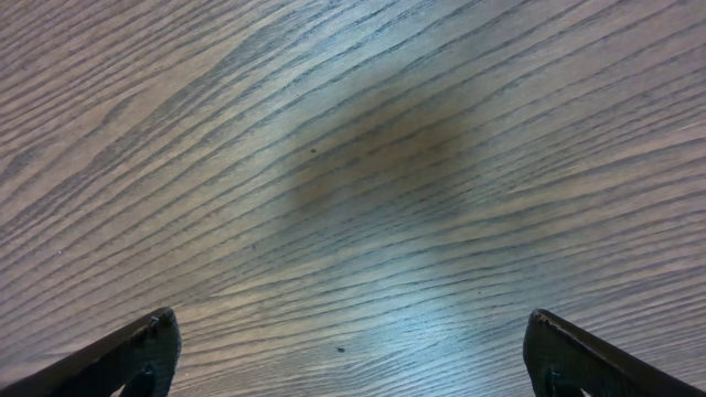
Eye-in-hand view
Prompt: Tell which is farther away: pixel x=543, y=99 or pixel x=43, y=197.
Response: Pixel x=43, y=197

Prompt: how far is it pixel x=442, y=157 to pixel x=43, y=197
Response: Approximately 229 millimeters

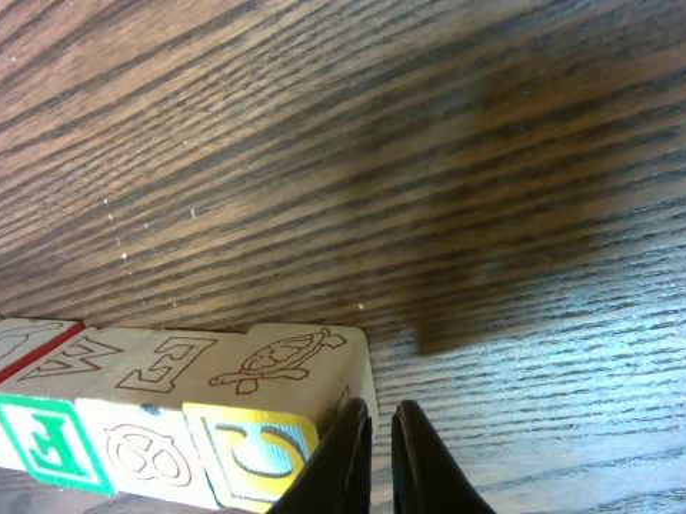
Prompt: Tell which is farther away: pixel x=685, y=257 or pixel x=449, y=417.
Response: Pixel x=449, y=417

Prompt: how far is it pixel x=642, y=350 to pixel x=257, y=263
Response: Approximately 86 millimeters

